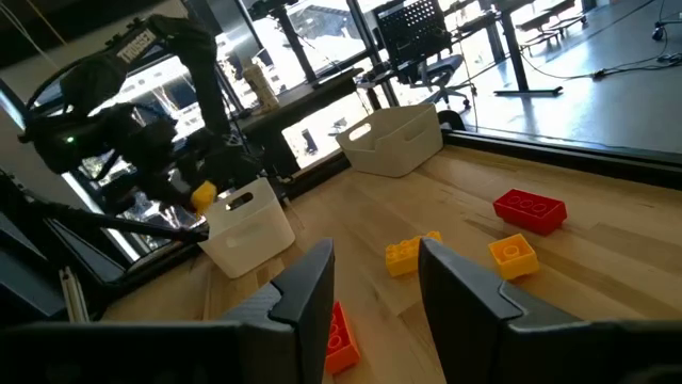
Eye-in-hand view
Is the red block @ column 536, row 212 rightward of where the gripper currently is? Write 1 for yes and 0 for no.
1
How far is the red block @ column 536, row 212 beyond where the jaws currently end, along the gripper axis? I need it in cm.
approximately 21.4 centimeters
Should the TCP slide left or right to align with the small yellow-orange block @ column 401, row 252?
right
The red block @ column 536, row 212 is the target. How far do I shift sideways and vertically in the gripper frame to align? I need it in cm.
right: 17.4 centimeters / down: 8.1 centimeters
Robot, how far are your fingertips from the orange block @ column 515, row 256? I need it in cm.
approximately 23.9 centimeters
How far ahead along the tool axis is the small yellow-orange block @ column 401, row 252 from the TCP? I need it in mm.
approximately 240 millimeters
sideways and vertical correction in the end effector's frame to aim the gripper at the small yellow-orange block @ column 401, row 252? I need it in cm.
right: 4.8 centimeters / down: 14.0 centimeters
